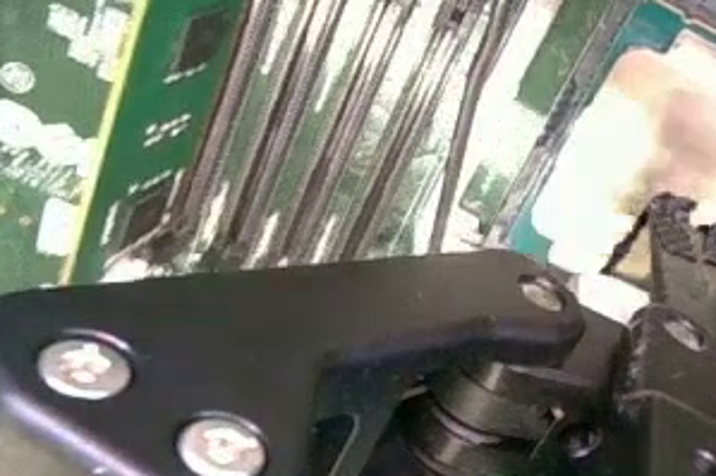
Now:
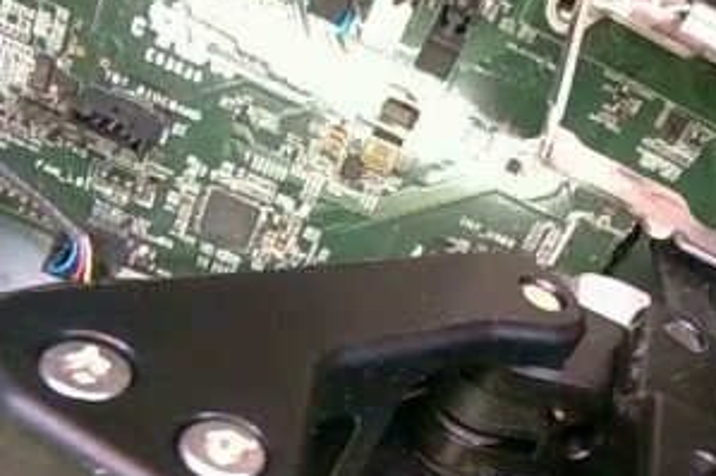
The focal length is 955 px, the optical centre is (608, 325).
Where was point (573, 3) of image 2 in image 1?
hidden
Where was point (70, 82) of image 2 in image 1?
out of view
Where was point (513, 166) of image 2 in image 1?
hidden
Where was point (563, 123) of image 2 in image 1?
hidden
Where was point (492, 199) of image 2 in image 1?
hidden
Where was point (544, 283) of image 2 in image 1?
on the gripper
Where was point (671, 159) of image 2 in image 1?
hidden
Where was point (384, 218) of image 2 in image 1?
hidden
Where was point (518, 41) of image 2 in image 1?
hidden
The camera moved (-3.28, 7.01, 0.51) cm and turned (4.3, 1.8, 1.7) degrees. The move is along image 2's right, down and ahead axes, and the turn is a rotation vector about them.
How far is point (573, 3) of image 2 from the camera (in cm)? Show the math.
In image 1: hidden, so can't triangulate
Depth ≈ 18.4 cm
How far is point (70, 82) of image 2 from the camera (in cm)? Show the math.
In image 1: out of view, so can't triangulate
Depth ≈ 18.8 cm
